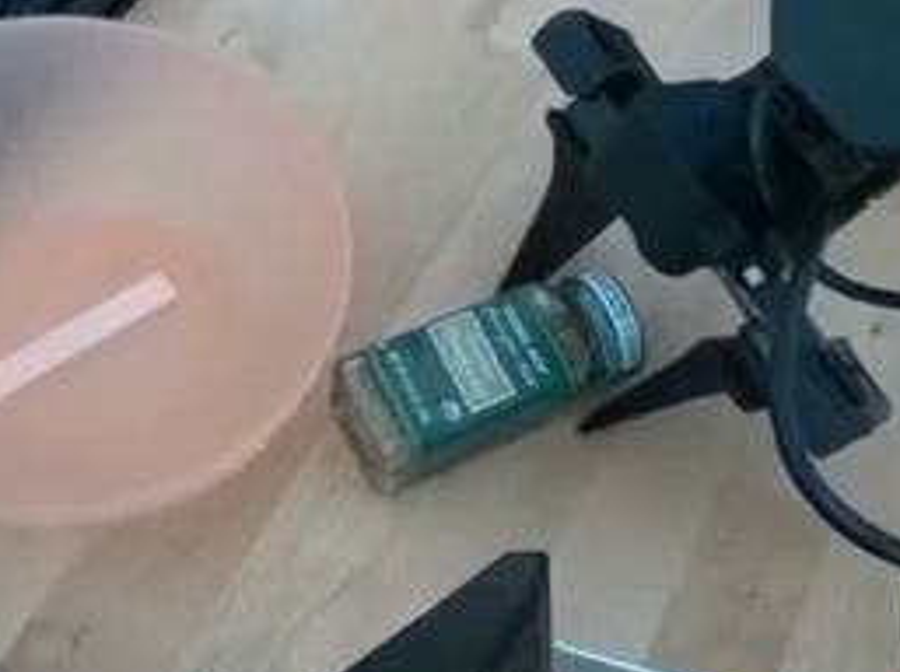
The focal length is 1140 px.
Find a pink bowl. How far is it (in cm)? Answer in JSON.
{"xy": [40, 250], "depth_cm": 40.3}
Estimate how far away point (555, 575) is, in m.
0.411
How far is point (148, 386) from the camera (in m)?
0.397
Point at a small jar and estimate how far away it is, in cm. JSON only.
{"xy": [478, 376], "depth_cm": 38.7}
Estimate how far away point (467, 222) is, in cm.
45.8
